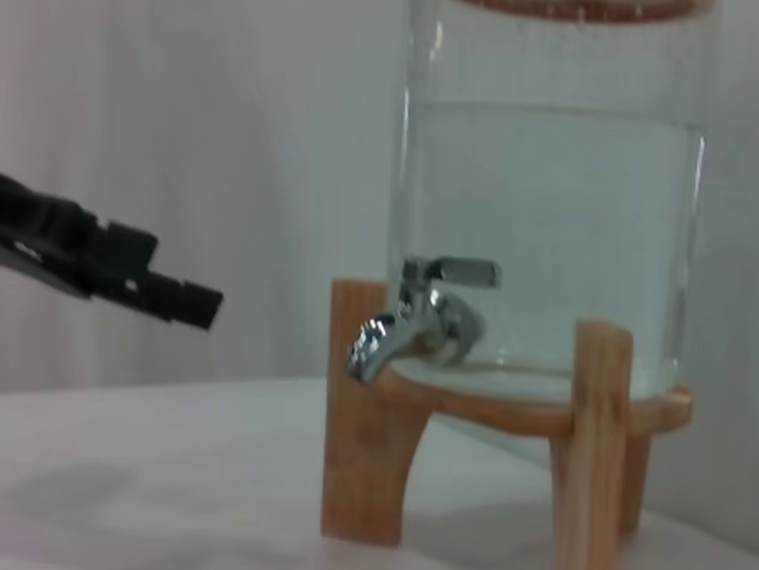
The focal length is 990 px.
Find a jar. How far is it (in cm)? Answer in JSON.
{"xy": [559, 72], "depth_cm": 40.9}
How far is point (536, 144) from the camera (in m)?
0.417
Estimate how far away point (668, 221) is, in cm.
43.8
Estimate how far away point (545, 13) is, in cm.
40.3
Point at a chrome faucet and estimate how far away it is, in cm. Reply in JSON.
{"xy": [431, 325], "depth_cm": 42.5}
